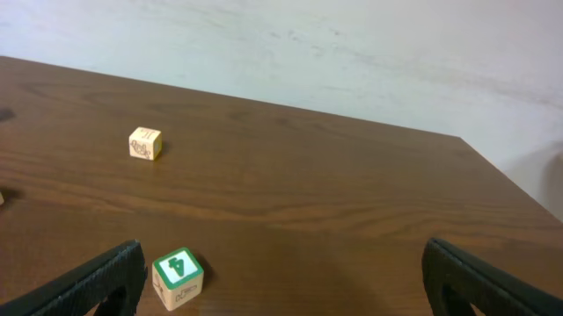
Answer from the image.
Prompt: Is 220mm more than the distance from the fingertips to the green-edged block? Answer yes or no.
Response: yes

